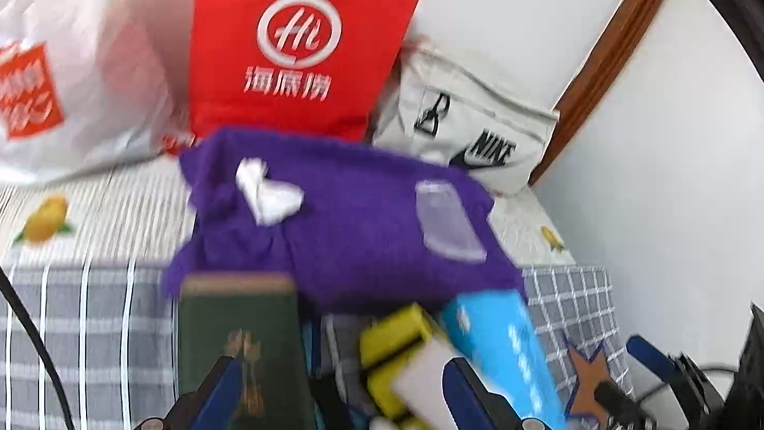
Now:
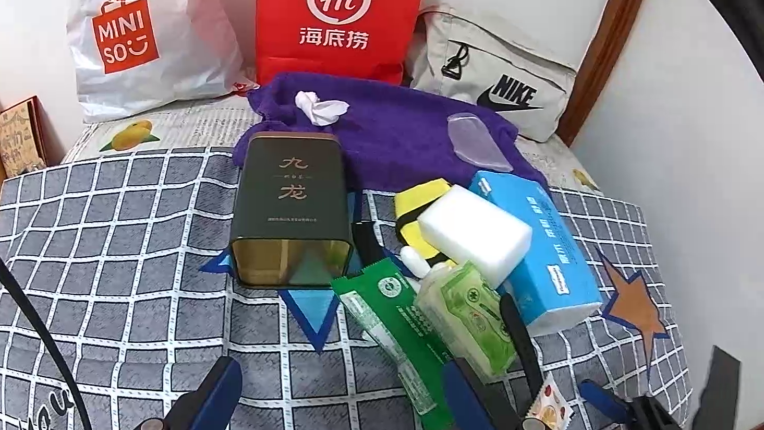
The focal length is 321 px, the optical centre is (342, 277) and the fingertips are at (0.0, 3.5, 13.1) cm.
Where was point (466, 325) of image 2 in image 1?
out of view
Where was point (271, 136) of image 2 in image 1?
[210, 287]
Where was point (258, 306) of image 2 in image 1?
out of view
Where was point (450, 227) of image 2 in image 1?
[425, 401]
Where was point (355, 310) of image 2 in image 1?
out of view
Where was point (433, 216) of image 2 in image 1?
[406, 383]
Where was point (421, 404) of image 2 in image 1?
out of view
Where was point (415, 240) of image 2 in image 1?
[384, 400]
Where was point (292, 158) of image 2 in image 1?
[240, 330]
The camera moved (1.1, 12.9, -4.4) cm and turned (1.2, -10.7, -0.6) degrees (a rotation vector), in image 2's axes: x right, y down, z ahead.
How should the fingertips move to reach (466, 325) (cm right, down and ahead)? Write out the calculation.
In image 1: out of view, so can't triangulate
Estimated depth ≈ 18.6 cm
Right of the camera ≈ 7.6 cm
Down from the camera ≈ 3.0 cm
From the fingertips = (right, down, depth) − fingertips = (7.6, 3.0, 18.6) − (0.0, 3.5, 13.1) = (7.6, -0.5, 5.5) cm
Between the fingers? no
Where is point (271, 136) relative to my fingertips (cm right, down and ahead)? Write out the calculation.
In image 1: (210, 287)
Lens distortion: too large to triangulate
Estimated depth ≈ 24.6 cm
Right of the camera ≈ -6.0 cm
Down from the camera ≈ -11.8 cm
From the fingertips = (right, down, depth) − fingertips = (-6.0, -11.8, 24.6) − (0.0, 3.5, 13.1) = (-6.0, -15.3, 11.5) cm
Between the fingers? no
